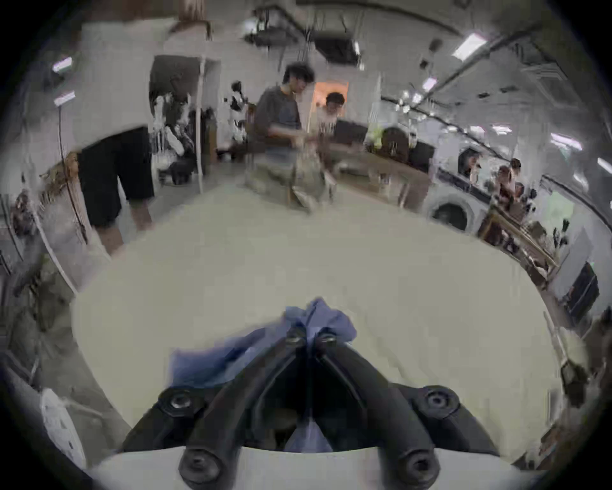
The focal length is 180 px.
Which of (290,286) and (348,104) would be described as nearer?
(290,286)

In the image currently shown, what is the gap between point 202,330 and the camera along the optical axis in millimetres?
231

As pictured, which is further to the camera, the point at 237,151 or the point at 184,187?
the point at 237,151

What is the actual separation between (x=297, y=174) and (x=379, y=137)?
85.2 cm

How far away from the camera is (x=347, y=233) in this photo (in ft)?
1.646

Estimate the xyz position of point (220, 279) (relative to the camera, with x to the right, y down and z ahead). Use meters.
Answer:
(-0.159, 0.064, 0.309)

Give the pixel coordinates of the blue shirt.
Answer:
(317, 317)

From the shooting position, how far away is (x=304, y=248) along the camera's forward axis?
0.419 m

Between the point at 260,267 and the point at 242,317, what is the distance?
0.112m

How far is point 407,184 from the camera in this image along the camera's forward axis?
135.6 centimetres

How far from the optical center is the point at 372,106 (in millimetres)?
4260

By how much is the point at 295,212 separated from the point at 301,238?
13.2 cm

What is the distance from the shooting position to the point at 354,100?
431.0cm

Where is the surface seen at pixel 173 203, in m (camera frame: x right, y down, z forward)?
(-1.496, -0.473, 1.663)

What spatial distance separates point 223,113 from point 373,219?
3547 mm

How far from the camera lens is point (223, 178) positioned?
231.4 cm

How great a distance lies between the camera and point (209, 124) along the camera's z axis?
308.9 cm

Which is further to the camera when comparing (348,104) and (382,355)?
(348,104)
